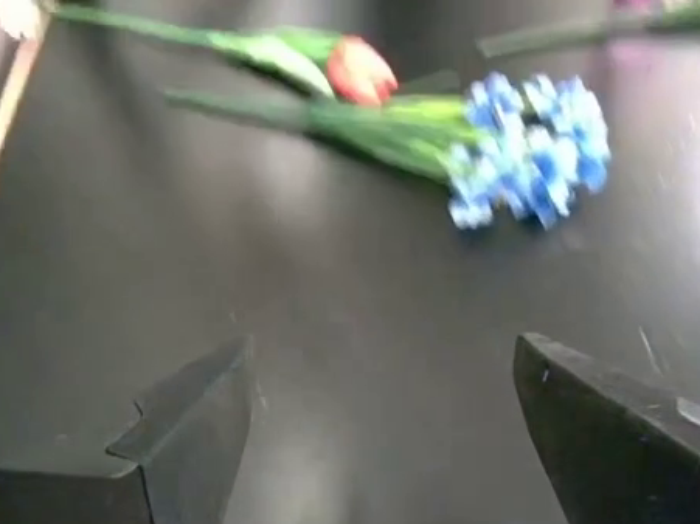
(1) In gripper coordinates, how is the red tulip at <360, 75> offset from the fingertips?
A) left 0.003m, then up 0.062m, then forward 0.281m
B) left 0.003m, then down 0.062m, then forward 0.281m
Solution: A)
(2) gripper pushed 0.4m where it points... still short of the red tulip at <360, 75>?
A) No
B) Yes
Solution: A)
